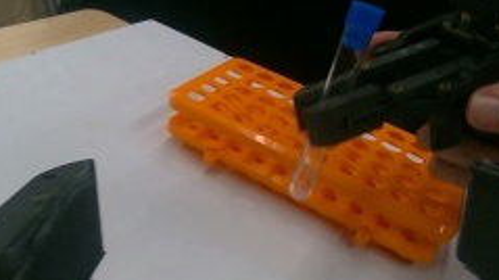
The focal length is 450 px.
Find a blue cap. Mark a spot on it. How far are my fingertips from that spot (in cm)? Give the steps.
Where the fingertips would meet: pixel (274, 203), depth: about 11.2 cm
Blue cap: pixel (364, 15), depth: about 20.8 cm
Ahead = object depth - fingertip depth = 20.8 - 11.2 = 9.6 cm
Right of the fingertips: about 5.1 cm
Down from the fingertips: about -8.1 cm
Straight-line distance = sqrt(ahead^2 + right^2 + down^2) = sqrt(9.6^2 + 5.1^2 + (-8.1)^2) = 13.6 cm
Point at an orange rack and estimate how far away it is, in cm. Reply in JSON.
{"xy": [378, 193], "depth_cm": 32.3}
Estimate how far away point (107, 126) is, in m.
0.398
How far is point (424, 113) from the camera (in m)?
0.226
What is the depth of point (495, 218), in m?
0.094
